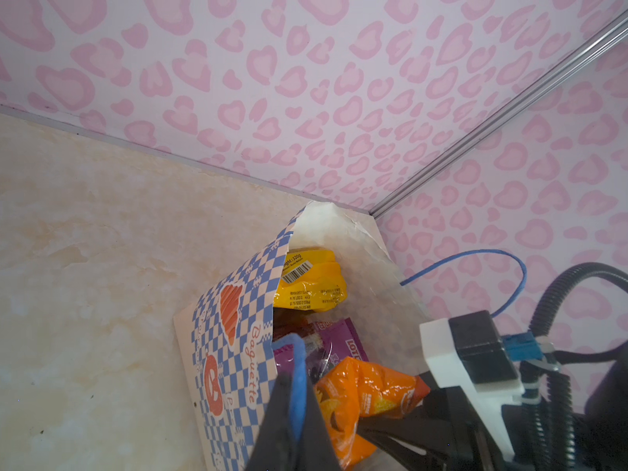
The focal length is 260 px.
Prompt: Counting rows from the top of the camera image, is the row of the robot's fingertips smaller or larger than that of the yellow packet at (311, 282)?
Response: larger

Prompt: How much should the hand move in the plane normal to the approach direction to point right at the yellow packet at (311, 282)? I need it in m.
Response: right: 0.029 m, down: 0.105 m

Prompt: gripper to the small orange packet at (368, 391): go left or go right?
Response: right

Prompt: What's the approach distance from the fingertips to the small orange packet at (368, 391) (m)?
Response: approximately 0.082 m

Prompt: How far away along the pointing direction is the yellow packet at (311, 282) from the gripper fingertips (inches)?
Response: approximately 8.0 in

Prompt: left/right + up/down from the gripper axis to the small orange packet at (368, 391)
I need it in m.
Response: right: 0.068 m, down: 0.123 m

